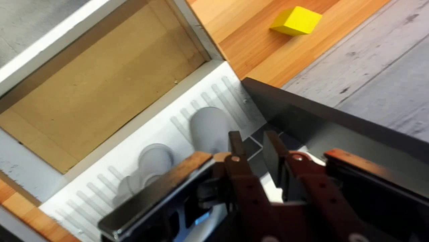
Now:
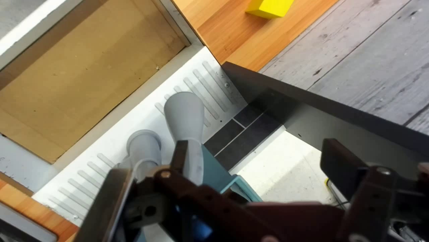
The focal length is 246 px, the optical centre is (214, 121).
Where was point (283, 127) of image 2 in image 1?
[304, 147]
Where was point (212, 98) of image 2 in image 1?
[230, 115]
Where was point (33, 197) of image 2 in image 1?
[40, 208]
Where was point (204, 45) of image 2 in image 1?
[225, 60]
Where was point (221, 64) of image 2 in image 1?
[241, 79]
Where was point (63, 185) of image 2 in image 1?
[71, 197]
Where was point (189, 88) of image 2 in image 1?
[206, 103]
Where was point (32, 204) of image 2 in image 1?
[38, 215]
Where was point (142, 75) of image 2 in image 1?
[160, 89]
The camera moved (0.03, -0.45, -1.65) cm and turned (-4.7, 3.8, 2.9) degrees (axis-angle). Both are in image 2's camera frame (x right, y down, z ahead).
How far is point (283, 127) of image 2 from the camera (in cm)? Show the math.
Same point in image 1: (304, 147)
Lens distortion: small
Without the rotation = (304, 147) rotated by (4.7, -3.8, -2.9) degrees = (286, 122)
Parallax in y = 122 − 127 = -5 px, too small to triangulate
Estimated depth ≈ 29.9 cm
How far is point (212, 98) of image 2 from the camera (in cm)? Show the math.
Same point in image 1: (230, 115)
Lens distortion: small
Without the rotation = (230, 115) rotated by (4.7, -3.8, -2.9) degrees = (213, 94)
Parallax in y = 94 − 98 = -4 px, too small to triangulate
Estimated depth ≈ 36.8 cm
